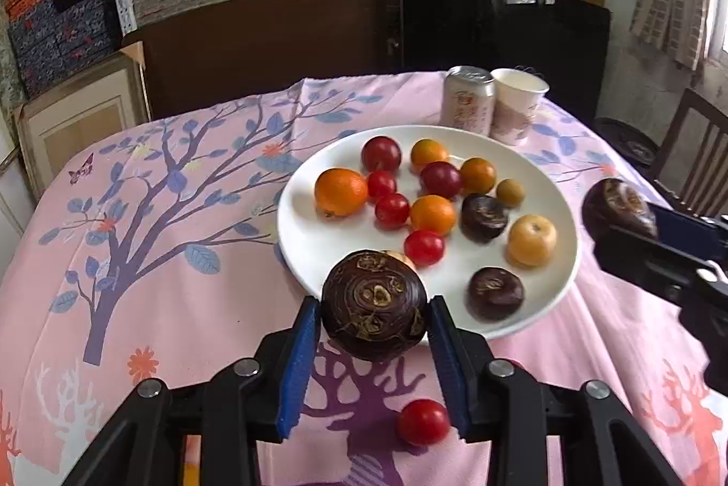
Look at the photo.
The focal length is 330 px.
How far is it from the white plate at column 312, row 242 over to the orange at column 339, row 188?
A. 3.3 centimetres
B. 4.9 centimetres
B. 4.9 centimetres
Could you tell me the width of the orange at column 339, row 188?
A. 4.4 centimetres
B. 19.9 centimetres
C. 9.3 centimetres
A. 4.4 centimetres
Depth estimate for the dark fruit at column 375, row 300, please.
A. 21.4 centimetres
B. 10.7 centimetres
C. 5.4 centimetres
B. 10.7 centimetres
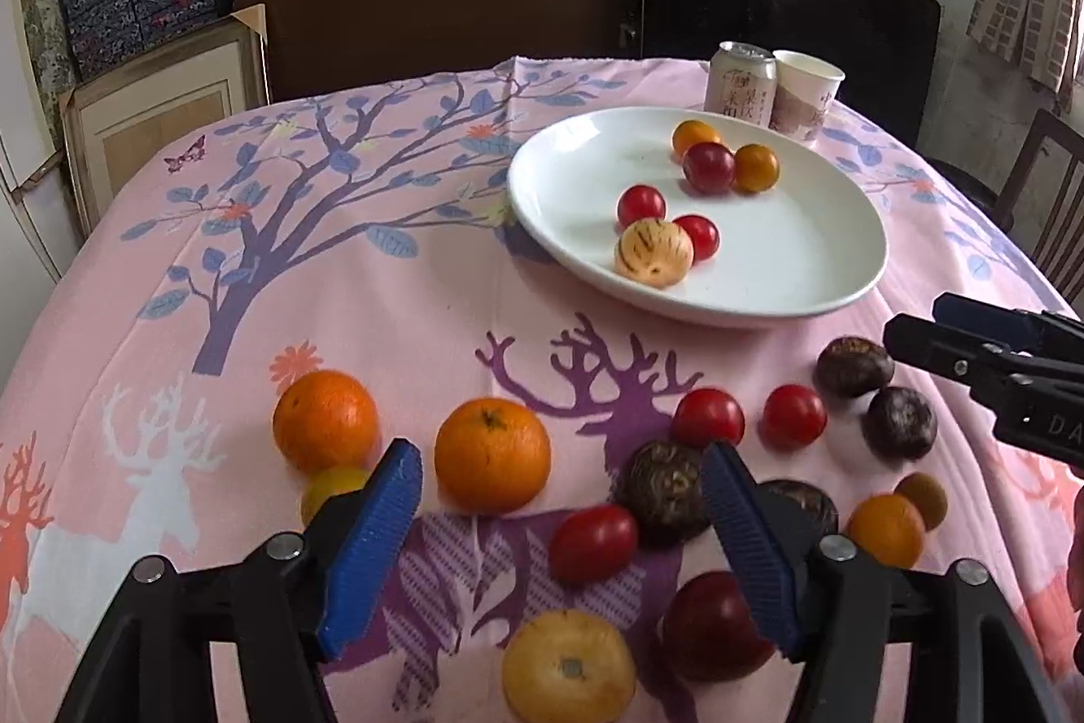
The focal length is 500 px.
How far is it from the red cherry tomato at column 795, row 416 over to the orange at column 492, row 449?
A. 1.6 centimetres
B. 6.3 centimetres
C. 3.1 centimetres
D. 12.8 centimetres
D. 12.8 centimetres
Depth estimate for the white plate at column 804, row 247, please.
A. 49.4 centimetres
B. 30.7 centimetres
B. 30.7 centimetres
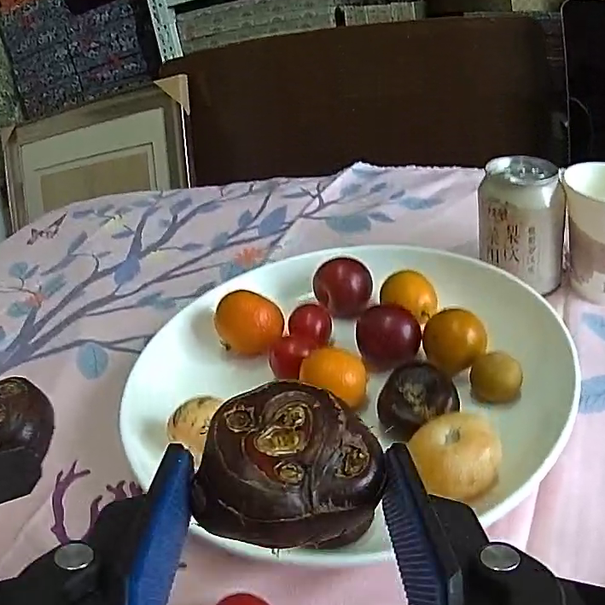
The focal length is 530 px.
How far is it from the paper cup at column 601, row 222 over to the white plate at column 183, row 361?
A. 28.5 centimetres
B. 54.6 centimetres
A. 28.5 centimetres
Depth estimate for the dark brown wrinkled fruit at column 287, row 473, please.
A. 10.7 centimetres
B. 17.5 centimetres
A. 10.7 centimetres
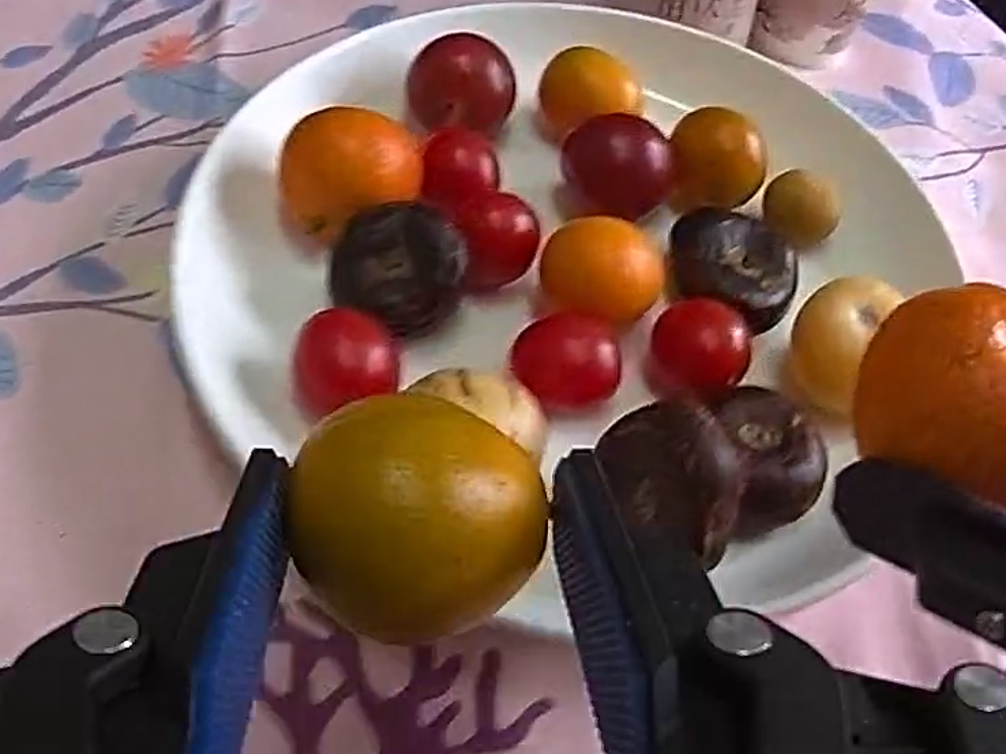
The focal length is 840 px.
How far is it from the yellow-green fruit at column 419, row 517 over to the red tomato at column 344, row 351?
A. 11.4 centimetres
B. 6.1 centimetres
A. 11.4 centimetres
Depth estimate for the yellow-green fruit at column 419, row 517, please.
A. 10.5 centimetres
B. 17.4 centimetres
A. 10.5 centimetres
